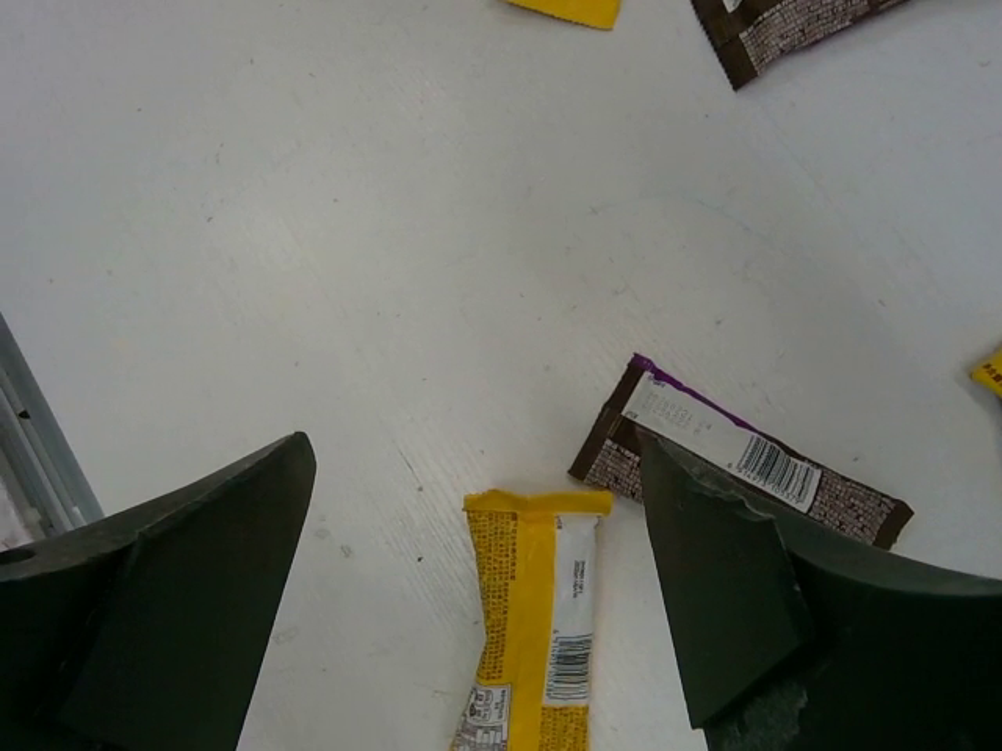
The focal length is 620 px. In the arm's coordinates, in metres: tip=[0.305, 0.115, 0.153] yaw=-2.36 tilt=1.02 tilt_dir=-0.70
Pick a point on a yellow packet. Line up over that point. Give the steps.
Yellow packet: pixel (534, 540)
Where the gripper would land: (534, 457)
Error right in the picture ~ 0.002 m
Error up in the picture ~ -0.035 m
Picture right, in the arm's axes = (cos(yaw), sin(yaw)) = (cos(-2.36), sin(-2.36)) = (-0.710, -0.704)
Picture up, in the arm's axes = (-sin(yaw), cos(yaw)) = (0.704, -0.710)
Move = error right * picture right + error up * picture up = 0.002 * (-0.710, -0.704) + (-0.035) * (0.704, -0.710) = (-0.026, 0.023) m
Goal = tip + move = (0.305, 0.115) + (-0.026, 0.023) = (0.279, 0.138) m
Distance to move = sqrt((-0.026)**2 + 0.023**2) = 0.035 m
Lined up before moving (within 0.02 m)? 0.035 >= 0.02, so no
